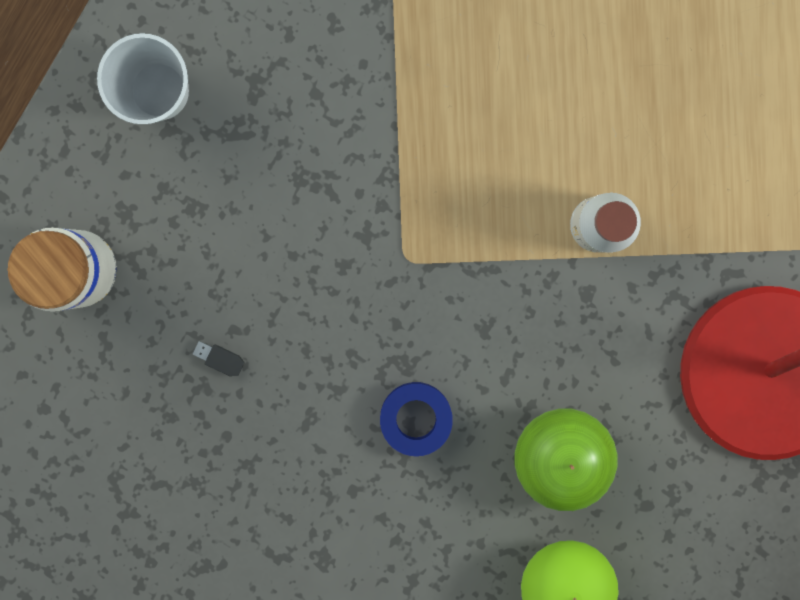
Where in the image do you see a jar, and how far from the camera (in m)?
(61, 269), 1.117 m

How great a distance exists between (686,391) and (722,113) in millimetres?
225

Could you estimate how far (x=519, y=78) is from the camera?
4.027 feet

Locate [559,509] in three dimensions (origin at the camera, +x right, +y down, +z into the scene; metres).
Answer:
(0.124, 0.163, 1.187)

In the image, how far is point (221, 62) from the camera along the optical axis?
122.9cm

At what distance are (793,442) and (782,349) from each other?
75 mm

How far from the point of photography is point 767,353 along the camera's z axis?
121.8cm

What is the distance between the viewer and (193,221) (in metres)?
1.23

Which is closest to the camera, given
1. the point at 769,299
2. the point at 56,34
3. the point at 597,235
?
the point at 597,235

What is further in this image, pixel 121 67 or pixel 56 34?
pixel 56 34

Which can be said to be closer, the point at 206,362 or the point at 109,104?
the point at 109,104

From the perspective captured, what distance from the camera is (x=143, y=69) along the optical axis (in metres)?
1.23

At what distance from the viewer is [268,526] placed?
123.9 centimetres

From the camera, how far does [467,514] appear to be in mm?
1239

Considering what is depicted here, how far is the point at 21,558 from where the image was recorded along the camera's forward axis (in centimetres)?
124.0

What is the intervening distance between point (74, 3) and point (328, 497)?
93.7 cm

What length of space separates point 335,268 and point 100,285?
0.616ft

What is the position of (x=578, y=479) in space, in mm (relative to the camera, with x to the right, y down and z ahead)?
(136, 137, 1166)
